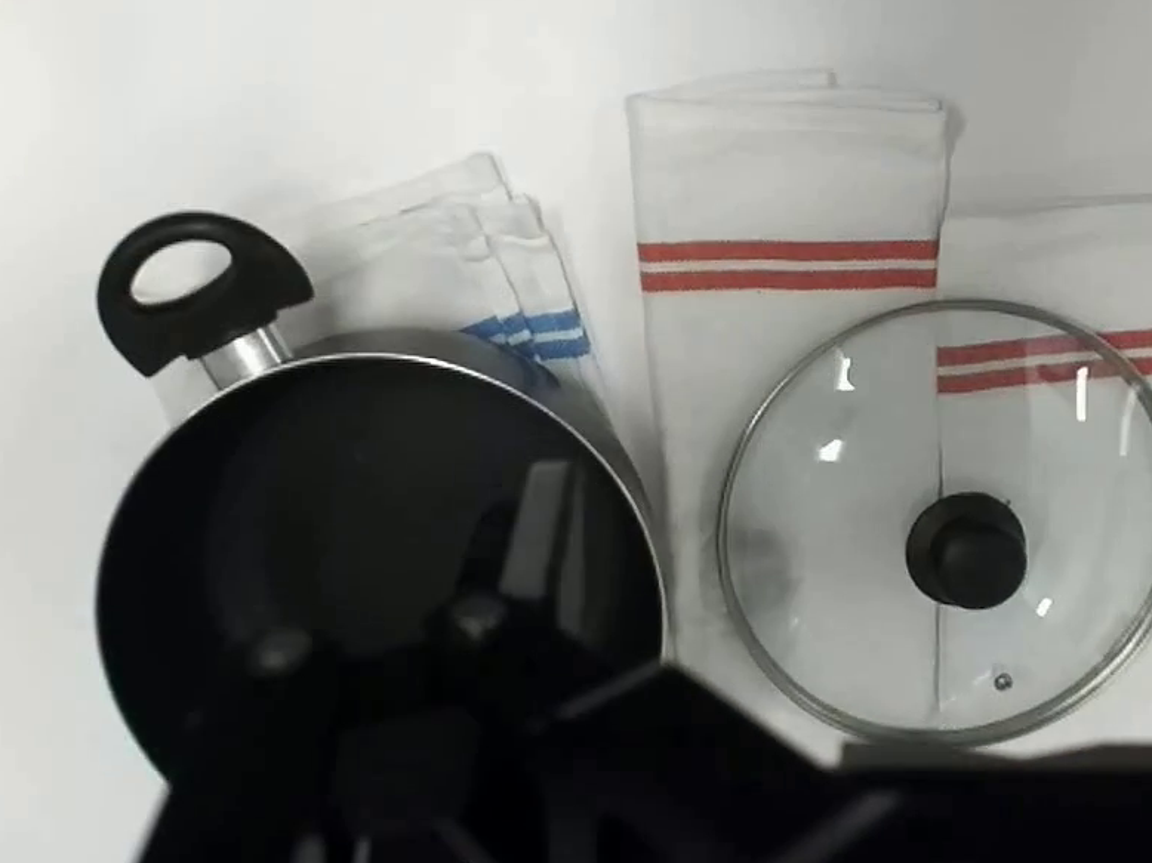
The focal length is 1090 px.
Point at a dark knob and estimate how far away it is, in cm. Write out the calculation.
Position in the image: (967, 563)
Edge pixels: (906, 551), (1025, 551)
Size in the image = 1025 − 906 = 119 px
Actual size ≈ 5.8 cm
Distance = focal length × actual size ÷ size in the image = 1090 × 5.8 ÷ 119 = 53.1 cm
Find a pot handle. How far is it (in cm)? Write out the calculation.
Position in the image: (171, 330)
Edge pixels: (101, 321), (279, 244)
Size in the image = √((279 − 101)² + (321 − 244)²) = 194 px
Actual size ≈ 7.8 cm
Distance = focal length × actual size ÷ size in the image = 1090 × 7.8 ÷ 194 = 43.8 cm
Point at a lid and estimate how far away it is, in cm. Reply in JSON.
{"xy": [954, 474], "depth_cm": 57.8}
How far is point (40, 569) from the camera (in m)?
0.579
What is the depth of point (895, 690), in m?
0.608
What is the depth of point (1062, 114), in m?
0.542
